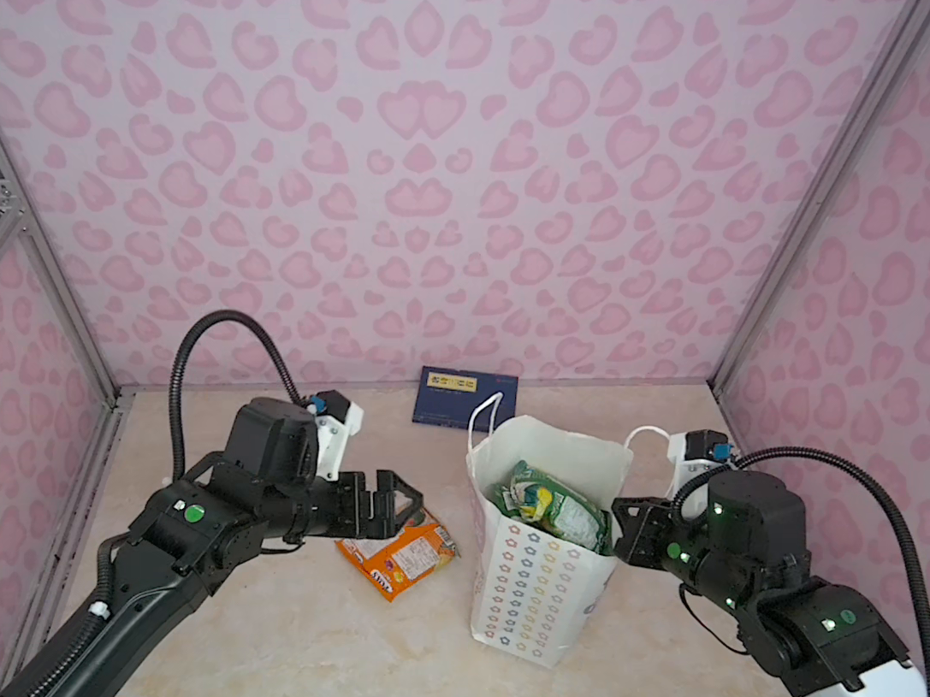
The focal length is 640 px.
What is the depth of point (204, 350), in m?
1.192
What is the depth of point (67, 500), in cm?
111.6
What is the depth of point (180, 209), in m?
0.984
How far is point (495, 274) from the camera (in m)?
1.081
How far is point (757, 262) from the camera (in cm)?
107.4
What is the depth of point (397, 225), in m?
1.017
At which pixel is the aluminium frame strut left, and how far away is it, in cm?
(2, 228), 88.2 cm
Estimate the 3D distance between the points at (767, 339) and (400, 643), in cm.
84.1
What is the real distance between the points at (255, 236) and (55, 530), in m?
0.594
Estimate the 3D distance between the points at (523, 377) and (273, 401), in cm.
78.1
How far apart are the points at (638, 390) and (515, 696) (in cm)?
65.6
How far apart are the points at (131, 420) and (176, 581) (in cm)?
80.3
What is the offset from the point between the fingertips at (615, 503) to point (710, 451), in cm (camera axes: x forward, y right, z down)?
-11.3, 5.0, -6.0
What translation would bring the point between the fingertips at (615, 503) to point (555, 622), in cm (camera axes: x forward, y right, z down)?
7.1, -4.9, 15.6
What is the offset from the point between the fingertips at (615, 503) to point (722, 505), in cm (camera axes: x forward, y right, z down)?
-20.4, 1.3, -1.8
